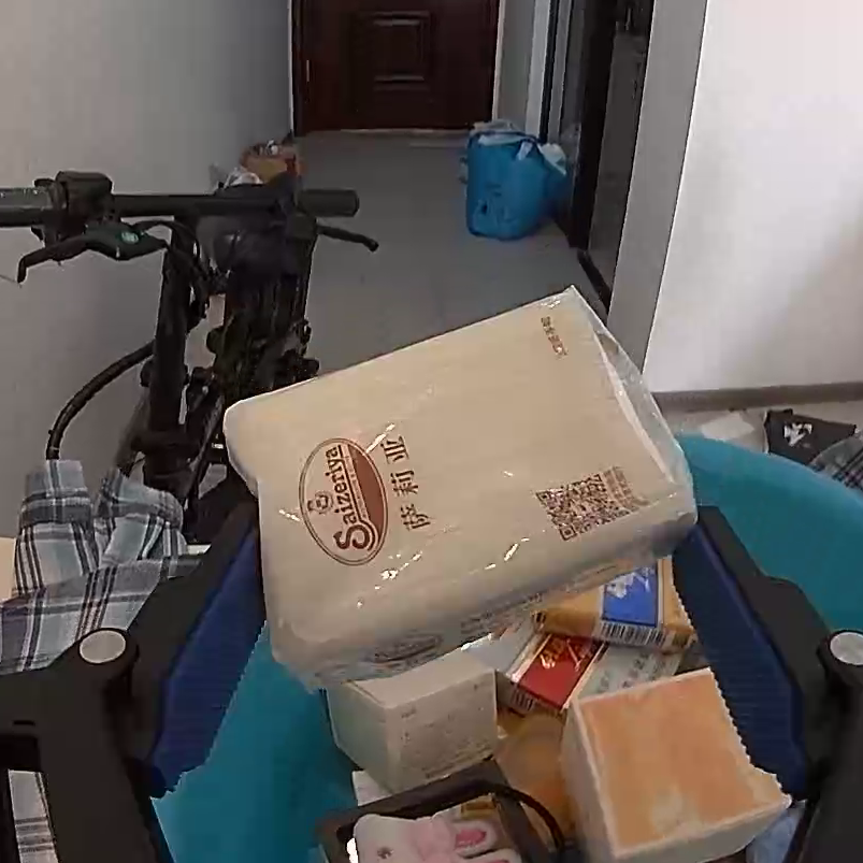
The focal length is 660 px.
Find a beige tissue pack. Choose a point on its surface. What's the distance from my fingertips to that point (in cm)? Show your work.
Where the fingertips would meet: at (477, 512), depth ≈ 13.1 cm
Beige tissue pack: at (459, 475), depth ≈ 11.0 cm
Forward = object depth - fingertip depth = 11.0 - 13.1 = -2.1 cm
Right of the fingertips ≈ -0.3 cm
Down from the fingertips ≈ -1.2 cm
Straight-line distance = sqrt(forward^2 + right^2 + down^2) = sqrt((-2.1)^2 + (-0.3)^2 + (-1.2)^2) = 2.4 cm
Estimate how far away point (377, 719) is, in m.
0.208
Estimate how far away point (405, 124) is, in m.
3.858
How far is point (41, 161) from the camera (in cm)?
97.0
